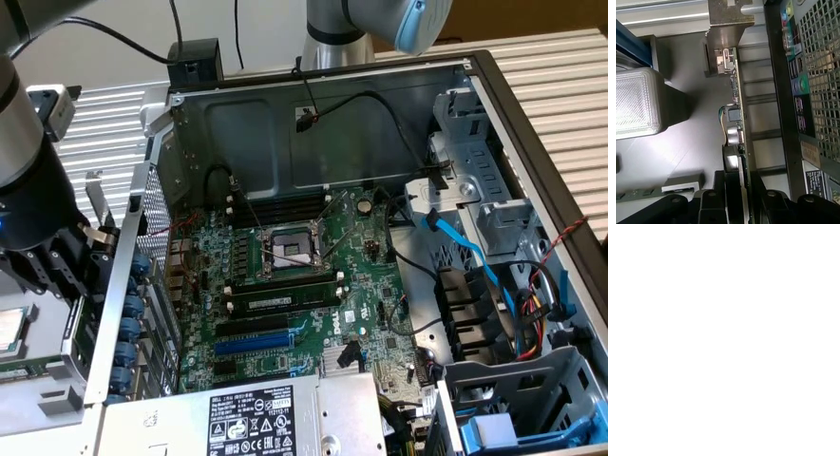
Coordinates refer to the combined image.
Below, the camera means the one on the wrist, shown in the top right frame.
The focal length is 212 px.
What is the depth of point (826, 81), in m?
0.15
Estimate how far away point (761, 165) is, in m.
0.23
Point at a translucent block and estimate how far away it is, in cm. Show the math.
Position in the image: (627, 103)
Edge pixels: (634, 69), (644, 136)
Size in the image = sqrt((644 - 634)^2 + (136 - 69)^2) = 68 px
Real size: about 2.9 cm
Distance from the camera = focal length * real size / size in the image = 212 * 2.9 / 68 = 9.0 cm
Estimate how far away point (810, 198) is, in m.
0.10
